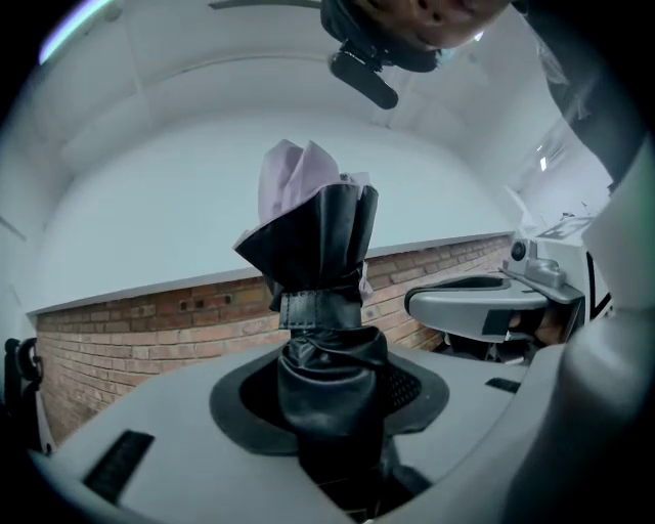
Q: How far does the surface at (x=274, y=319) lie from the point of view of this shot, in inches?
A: 20.6 inches
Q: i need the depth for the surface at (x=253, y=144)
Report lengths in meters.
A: 0.695 meters
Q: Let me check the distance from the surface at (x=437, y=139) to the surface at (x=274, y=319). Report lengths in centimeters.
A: 290.1 centimeters
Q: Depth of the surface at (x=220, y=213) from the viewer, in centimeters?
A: 49.6 centimeters
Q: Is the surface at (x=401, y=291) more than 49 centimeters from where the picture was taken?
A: yep
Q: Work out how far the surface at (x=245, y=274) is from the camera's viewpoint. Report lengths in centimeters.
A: 48.1 centimeters
